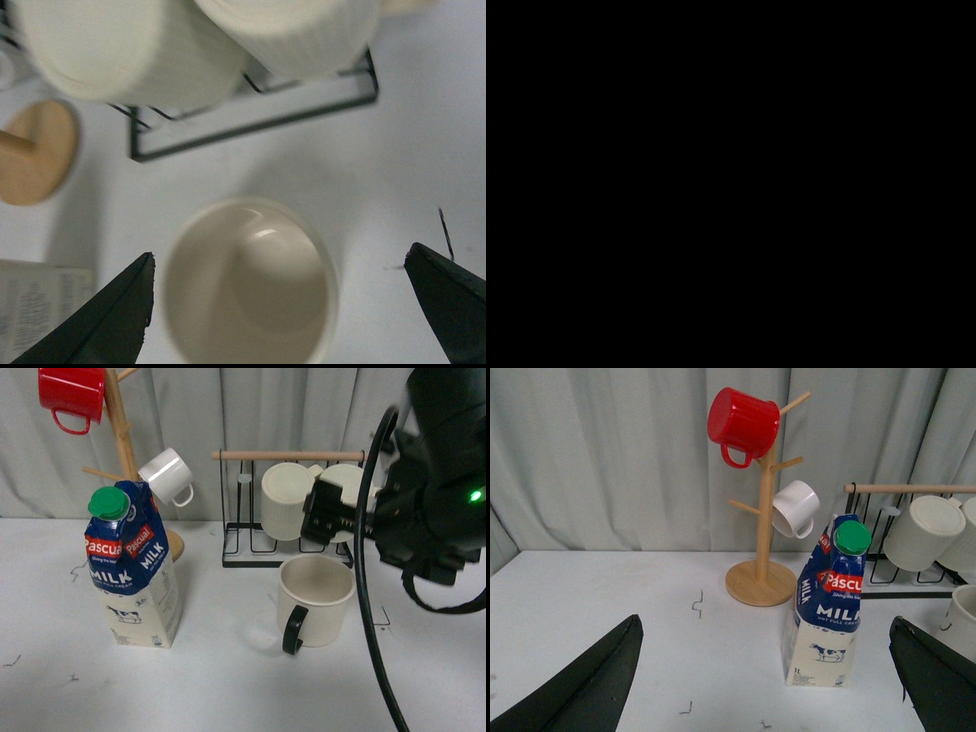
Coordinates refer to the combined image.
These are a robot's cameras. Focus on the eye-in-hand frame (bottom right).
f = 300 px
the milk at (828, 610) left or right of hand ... right
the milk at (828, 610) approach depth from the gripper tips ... 15 centimetres
